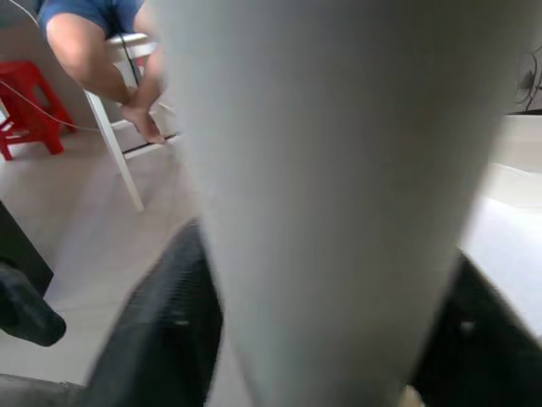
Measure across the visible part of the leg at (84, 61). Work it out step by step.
True size ≈ 10.7 cm
Endpoints: (66, 71), (105, 51)
Apparent size = √((105 − 66)² + (71 − 51)²) = 44 px
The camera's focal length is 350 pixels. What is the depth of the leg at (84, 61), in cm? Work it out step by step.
Distance from the camera = focal length × true size ÷ apparent size = 350 × 10.7 ÷ 44 = 85.1 cm
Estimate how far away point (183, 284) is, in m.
0.062
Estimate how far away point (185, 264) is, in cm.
6.5
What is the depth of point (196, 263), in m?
0.066
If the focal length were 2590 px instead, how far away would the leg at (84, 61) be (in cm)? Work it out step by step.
Distance from the camera = focal length × true size ÷ apparent size = 2590 × 10.7 ÷ 44 = 629.8 cm
